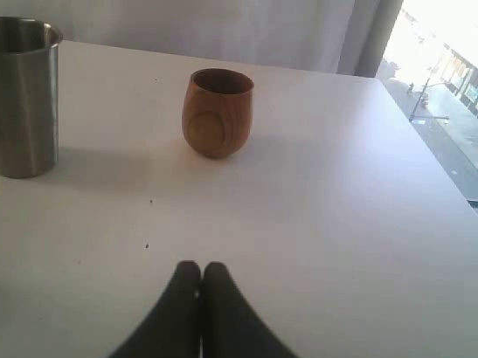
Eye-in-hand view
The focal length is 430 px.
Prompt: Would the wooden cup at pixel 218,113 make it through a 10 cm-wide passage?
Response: yes

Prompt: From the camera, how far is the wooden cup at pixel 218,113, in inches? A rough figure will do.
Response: Its depth is about 16 in.

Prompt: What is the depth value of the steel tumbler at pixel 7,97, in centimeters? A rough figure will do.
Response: Estimated at 34 cm.

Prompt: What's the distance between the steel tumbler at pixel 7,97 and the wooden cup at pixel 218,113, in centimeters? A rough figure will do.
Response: I'd say 19 cm.

